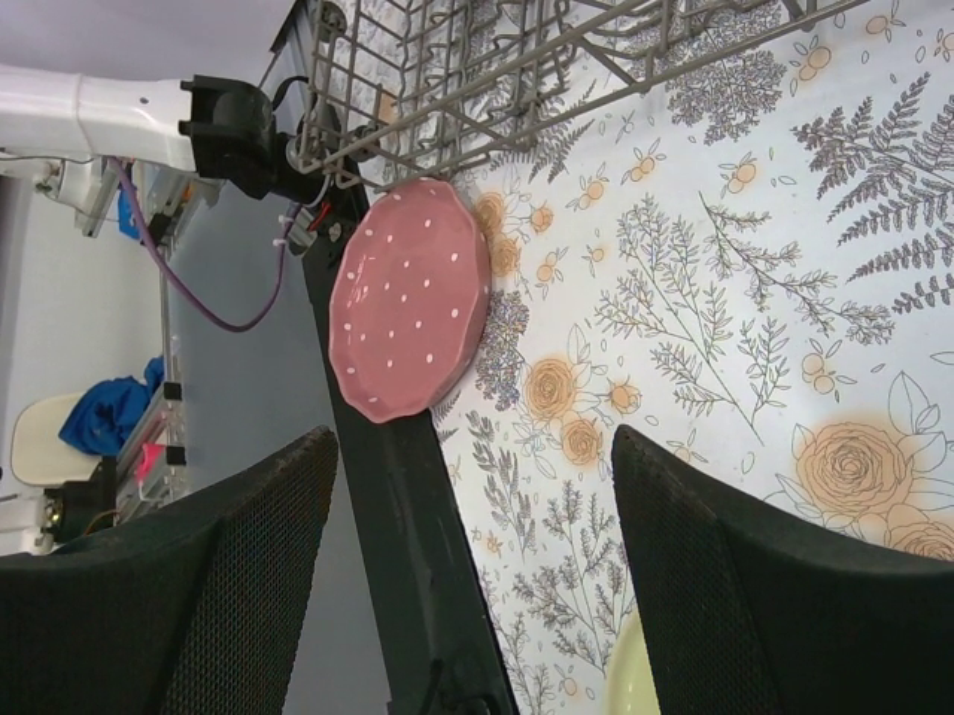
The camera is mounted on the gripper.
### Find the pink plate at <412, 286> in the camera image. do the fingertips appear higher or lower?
lower

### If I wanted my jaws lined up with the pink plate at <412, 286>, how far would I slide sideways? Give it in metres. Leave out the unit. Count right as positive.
-0.053

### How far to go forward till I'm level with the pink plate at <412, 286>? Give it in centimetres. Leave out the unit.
27.2

